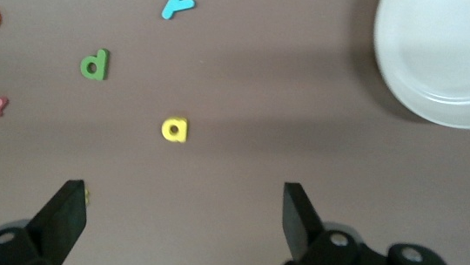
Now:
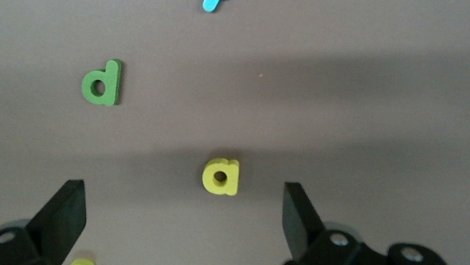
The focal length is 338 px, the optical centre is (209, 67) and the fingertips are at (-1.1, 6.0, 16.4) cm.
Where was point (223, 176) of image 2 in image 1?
[176, 128]
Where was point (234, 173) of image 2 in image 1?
[183, 127]
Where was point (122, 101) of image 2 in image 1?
[108, 77]
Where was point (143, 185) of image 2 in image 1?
[122, 135]
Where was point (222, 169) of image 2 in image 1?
[175, 124]
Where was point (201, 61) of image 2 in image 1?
[161, 51]
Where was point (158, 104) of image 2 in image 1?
[133, 79]
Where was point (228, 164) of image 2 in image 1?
[179, 120]
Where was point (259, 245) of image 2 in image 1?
[201, 176]
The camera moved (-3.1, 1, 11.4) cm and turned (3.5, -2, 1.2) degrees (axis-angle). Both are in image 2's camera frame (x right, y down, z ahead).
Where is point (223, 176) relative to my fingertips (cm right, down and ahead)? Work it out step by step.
Same point in image 1: (176, 128)
Lens distortion: small
With the camera's turn undone = (176, 128) rotated by (-3.5, 2, -1.2) degrees = (189, 150)
Disparity in x = 189 - 223 = -34 px
Pixels from centre = 189 - 209 = -20 px
Depth = (focal length * move right - pixels from centre * move ahead) / disparity = (338 * (-3.1) - (-20) * 11.4) / (-34) = (-1047.8 - (-228)) / (-34) = -819.8 / (-34) = 24.1 cm
Right of the camera = (x - centre x) * depth / focal length = (223 - 209) * 24.1 / 338 = 1.0 cm
Down from the camera = (y - centre y) * depth / focal length = (176 - 67) * 24.1 / 338 = 7.8 cm
From the fingertips = (right, down, depth) - fingertips = (1.0, 7.8, 24.1) - (-1.1, 6.0, 16.4) = (2.1, 1.8, 7.7) cm
Is that point where the fingertips would close? no
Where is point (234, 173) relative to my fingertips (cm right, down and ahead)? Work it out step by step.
Same point in image 1: (183, 127)
Lens distortion: small
With the camera's turn undone = (183, 127) rotated by (-3.5, 2, -1.2) degrees = (196, 149)
Disparity in x = 196 - 234 = -38 px
Pixels from centre = 196 - 209 = -13 px
Depth = (focal length * move right - pixels from centre * move ahead) / disparity = (338 * (-3.1) - (-13) * 11.4) / (-38) = (-1047.8 - (-148.2)) / (-38) = -899.6 / (-38) = 23.7 cm
Right of the camera = (x - centre x) * depth / focal length = (234 - 209) * 23.7 / 338 = 1.8 cm
Down from the camera = (y - centre y) * depth / focal length = (173 - 67) * 23.7 / 338 = 7.4 cm
From the fingertips = (right, down, depth) - fingertips = (1.8, 7.4, 23.7) - (-1.1, 6.0, 16.4) = (2.9, 1.4, 7.3) cm
Is that point where the fingertips would close? no
